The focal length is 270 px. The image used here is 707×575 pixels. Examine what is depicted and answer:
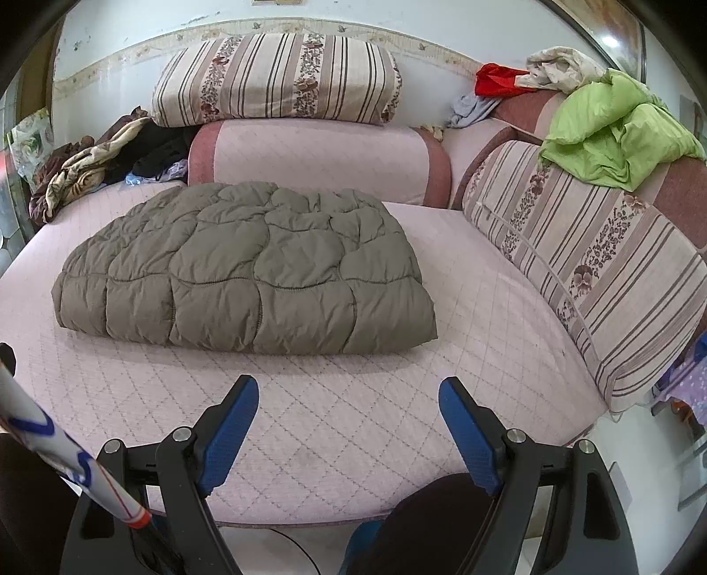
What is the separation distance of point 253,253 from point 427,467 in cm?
30.0

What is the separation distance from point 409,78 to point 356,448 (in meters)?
1.102

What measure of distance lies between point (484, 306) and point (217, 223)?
1.468ft

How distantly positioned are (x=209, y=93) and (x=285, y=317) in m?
0.743

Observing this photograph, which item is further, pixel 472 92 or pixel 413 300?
pixel 472 92

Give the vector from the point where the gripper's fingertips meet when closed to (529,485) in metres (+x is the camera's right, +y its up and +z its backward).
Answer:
(0.048, -0.012, 0.080)

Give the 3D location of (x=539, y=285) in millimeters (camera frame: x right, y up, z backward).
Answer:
(432, 45, -511)

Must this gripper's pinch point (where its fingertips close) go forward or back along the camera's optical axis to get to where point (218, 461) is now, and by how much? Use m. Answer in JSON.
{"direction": "back", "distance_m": 0.061}

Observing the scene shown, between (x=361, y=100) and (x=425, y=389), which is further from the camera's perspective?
(x=361, y=100)

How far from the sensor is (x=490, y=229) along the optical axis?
2.236 ft

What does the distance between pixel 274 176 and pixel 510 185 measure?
653 millimetres

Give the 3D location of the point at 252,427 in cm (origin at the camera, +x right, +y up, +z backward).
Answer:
(-9.6, -12.1, -23.9)

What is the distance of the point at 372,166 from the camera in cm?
70.8

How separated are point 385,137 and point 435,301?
0.566 meters

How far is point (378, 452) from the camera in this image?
0.247 metres

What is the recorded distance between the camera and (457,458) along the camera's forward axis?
0.829ft

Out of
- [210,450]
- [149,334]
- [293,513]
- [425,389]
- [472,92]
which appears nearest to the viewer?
[210,450]

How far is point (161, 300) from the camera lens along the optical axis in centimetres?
23.4

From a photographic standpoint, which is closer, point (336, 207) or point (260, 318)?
point (260, 318)

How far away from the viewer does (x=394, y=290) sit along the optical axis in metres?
0.303

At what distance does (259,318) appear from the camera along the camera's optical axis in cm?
26.3

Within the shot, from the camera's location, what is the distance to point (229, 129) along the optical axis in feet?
1.986

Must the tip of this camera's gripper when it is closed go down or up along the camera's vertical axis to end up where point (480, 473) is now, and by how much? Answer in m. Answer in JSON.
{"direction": "down", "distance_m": 0.017}

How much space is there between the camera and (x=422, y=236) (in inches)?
23.85

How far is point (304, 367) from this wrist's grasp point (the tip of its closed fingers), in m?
0.187

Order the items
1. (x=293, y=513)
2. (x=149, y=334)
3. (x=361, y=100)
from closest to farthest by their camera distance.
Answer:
(x=293, y=513) < (x=149, y=334) < (x=361, y=100)

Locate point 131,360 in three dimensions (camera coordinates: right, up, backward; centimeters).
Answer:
(-26.4, -6.7, -24.6)
